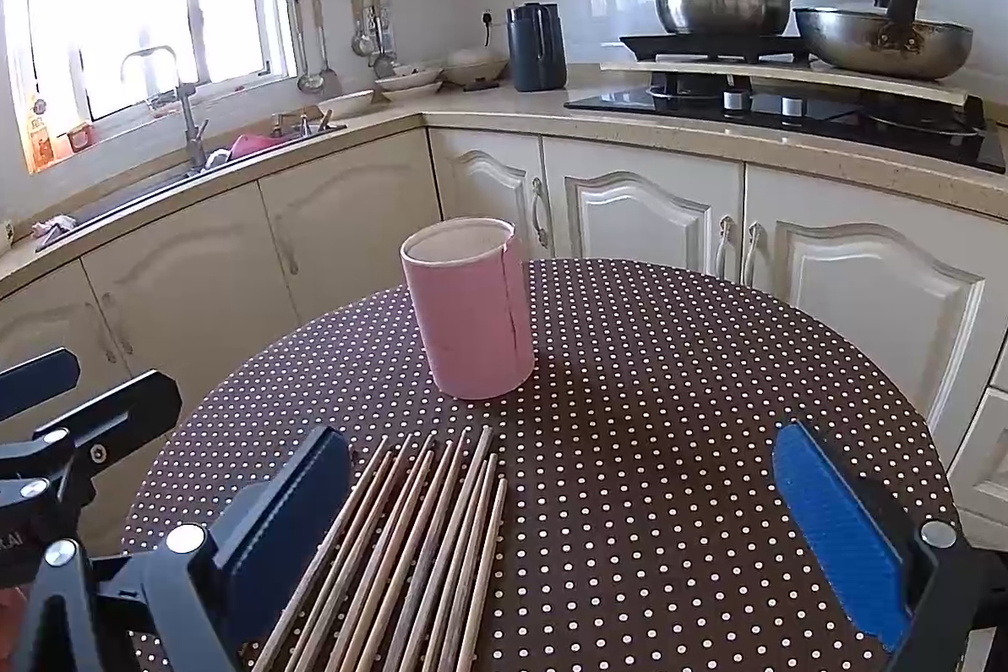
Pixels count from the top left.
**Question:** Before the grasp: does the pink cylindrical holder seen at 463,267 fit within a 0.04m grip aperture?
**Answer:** No

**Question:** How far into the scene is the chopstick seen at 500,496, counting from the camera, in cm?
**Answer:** ~28.7cm

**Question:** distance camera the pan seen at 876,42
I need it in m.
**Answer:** ~0.597m

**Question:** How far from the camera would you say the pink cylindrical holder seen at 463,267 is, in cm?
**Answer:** ~32.8cm

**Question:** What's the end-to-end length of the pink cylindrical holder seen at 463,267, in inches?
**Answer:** ~5.4in

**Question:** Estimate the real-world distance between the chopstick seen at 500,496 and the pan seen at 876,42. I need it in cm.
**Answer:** ~74.3cm

